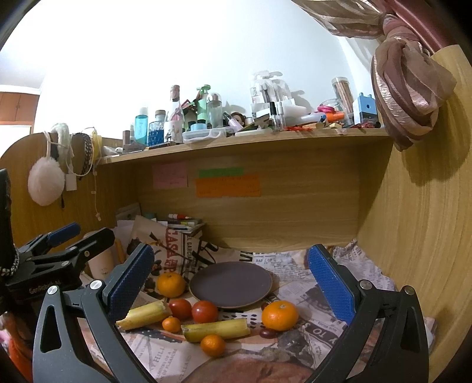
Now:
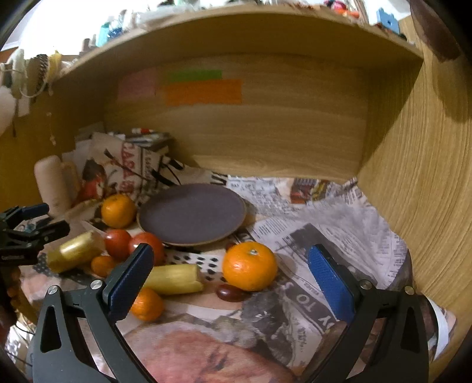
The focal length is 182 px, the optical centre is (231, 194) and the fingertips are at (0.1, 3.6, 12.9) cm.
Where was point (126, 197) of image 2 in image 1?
[175, 273]
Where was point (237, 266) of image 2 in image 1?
[273, 315]
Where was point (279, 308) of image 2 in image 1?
[302, 338]
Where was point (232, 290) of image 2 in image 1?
[270, 331]
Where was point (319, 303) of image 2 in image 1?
[328, 332]
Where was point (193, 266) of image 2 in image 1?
[242, 319]
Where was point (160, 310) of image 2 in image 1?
[223, 348]
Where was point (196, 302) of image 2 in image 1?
[246, 341]
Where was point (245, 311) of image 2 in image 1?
[280, 342]
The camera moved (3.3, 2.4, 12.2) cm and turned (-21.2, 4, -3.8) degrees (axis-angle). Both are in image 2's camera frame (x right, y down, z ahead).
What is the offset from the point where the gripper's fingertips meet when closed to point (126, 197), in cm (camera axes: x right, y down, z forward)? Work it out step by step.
Match in image 1: (175, 273)
Lens distortion: too large to triangulate
Depth: about 29.7 cm
Right of the camera: about -19.6 cm
Down from the camera: about 0.4 cm
From the fingertips = (right, down, depth) - fingertips = (-19.6, 0.4, 29.7) - (0.1, 3.6, 12.9) = (-19.7, -3.2, 16.8) cm
Is that point where the fingertips would close? no
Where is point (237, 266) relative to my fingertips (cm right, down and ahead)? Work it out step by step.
Match in image 1: (273, 315)
Lens distortion: too large to triangulate
Depth: about 18.3 cm
Right of the camera: about 0.7 cm
Down from the camera: about 7.6 cm
From the fingertips = (right, down, depth) - fingertips = (0.7, 7.6, 18.3) - (0.1, 3.6, 12.9) = (0.6, 4.0, 5.4) cm
Is that point where the fingertips would close? no
